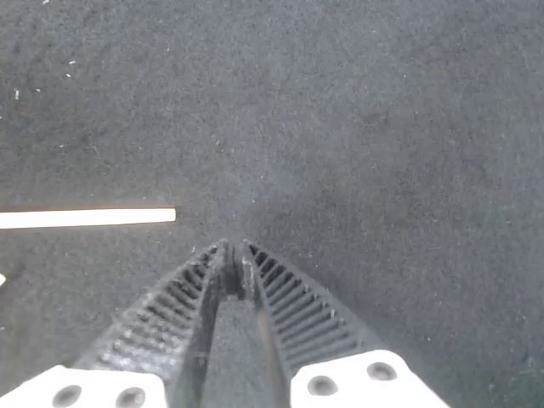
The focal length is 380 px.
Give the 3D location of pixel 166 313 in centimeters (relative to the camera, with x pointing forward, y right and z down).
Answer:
(9.4, -2.4, 2.8)

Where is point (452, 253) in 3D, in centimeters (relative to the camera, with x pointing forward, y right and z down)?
(14.8, 7.1, 2.1)

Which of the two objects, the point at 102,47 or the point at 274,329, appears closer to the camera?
the point at 274,329

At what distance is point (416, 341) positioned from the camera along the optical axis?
0.473 feet

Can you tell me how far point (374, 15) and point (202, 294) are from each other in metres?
0.131

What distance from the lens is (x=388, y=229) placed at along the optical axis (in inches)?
5.86

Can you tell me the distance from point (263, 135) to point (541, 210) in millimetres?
112

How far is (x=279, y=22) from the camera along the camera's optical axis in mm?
159

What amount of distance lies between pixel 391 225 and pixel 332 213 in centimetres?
2.3

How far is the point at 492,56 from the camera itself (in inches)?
6.16

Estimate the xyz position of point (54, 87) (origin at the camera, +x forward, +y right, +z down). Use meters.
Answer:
(0.158, -0.086, -0.045)

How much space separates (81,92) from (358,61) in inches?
4.45

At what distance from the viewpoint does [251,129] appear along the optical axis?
0.154 meters

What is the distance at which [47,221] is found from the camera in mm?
151

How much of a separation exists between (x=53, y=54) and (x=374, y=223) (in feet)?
0.483

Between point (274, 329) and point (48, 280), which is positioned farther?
point (48, 280)

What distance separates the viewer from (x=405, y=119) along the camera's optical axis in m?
0.154

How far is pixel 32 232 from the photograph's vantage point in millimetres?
151

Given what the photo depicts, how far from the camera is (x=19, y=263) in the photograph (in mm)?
149

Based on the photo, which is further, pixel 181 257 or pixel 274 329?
pixel 181 257

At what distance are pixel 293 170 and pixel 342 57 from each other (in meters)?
0.051
